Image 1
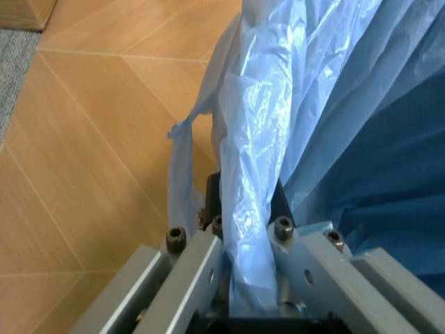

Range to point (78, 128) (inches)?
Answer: 18.7 inches
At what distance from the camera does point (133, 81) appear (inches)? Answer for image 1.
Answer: 21.5 inches
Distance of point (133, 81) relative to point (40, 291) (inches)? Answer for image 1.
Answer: 14.4 inches
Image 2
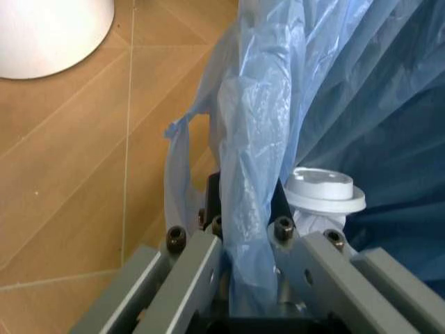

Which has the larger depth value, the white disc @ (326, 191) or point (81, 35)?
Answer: point (81, 35)
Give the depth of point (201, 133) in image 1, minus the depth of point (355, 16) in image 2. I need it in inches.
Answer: 14.1 inches
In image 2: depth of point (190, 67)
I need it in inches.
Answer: 22.1 inches
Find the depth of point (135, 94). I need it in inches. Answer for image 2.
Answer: 20.3 inches
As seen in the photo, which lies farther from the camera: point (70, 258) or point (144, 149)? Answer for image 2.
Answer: point (144, 149)
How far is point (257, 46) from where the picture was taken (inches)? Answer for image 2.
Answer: 3.8 inches
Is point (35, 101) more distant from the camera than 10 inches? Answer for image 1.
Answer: yes
